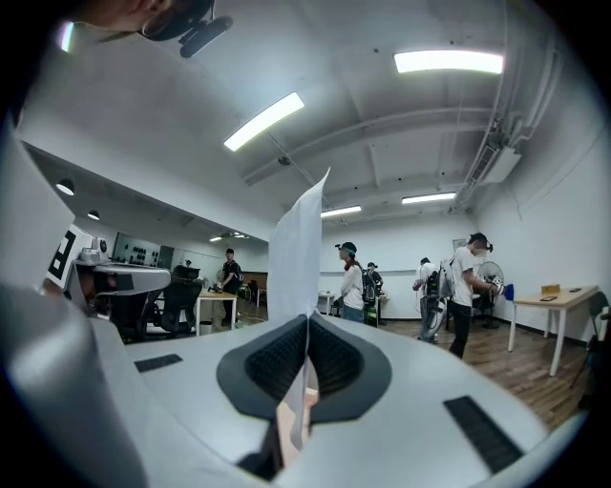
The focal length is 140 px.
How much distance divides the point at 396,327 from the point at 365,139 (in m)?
4.04

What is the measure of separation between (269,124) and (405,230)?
417.9 centimetres

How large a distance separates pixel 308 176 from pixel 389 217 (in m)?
2.79

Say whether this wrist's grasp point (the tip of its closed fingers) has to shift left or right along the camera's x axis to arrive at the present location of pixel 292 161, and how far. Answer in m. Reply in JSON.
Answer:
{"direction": "left", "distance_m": 0.251}

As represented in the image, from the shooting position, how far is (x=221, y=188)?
272.3cm

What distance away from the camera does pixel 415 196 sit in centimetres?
251.5

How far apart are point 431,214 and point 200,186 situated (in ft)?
19.09

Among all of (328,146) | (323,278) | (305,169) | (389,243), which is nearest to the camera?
(328,146)

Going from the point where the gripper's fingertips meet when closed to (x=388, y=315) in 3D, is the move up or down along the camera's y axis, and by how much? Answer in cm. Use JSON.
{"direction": "down", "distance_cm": 198.0}

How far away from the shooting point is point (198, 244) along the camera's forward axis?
4.99 meters

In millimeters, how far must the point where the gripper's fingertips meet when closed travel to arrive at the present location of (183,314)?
2111

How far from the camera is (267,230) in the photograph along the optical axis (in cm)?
389.1

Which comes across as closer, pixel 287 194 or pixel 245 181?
pixel 245 181

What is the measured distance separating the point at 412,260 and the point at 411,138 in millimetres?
3054

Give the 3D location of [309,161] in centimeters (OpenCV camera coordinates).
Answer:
(1.9, -163.8, 257.1)

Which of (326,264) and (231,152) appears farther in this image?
(326,264)

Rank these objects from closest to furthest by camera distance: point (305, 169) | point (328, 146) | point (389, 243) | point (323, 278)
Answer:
point (328, 146) < point (305, 169) < point (389, 243) < point (323, 278)

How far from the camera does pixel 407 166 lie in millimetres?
2460

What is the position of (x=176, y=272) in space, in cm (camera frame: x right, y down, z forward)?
(-153.4, 31.1, 130.0)

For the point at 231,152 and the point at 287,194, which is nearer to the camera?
the point at 231,152

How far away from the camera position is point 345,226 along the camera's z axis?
4.76 meters

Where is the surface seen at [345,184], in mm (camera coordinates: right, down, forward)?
(893, -1501, 3324)

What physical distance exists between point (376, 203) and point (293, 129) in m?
2.86

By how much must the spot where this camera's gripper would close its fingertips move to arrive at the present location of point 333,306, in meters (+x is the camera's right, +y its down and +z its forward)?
(0.747, 1.776, 3.956)

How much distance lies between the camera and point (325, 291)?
15.327 feet

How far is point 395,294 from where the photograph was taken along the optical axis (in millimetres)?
3602

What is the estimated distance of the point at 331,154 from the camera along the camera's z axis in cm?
242.0
